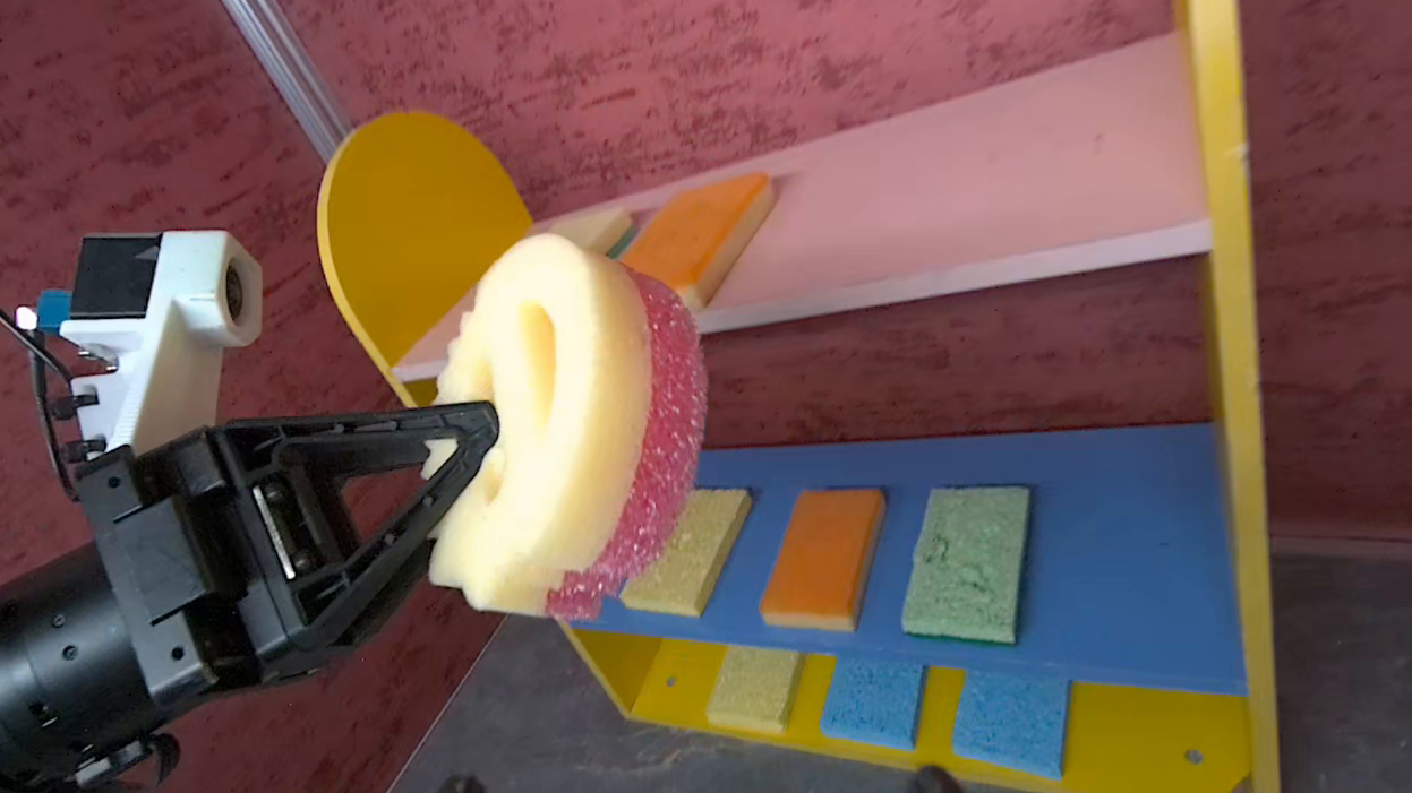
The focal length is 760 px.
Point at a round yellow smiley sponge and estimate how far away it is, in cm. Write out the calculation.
Location: (553, 434)
Endpoints: (542, 617), (595, 250)
Size in the image = sqrt((595 - 542)^2 + (617 - 250)^2) = 371 px
Actual size: about 9.5 cm
Depth = focal length * actual size / size in the image = 760 * 9.5 / 371 = 19.5 cm
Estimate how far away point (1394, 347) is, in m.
0.508
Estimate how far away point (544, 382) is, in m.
0.215
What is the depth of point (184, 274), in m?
0.245
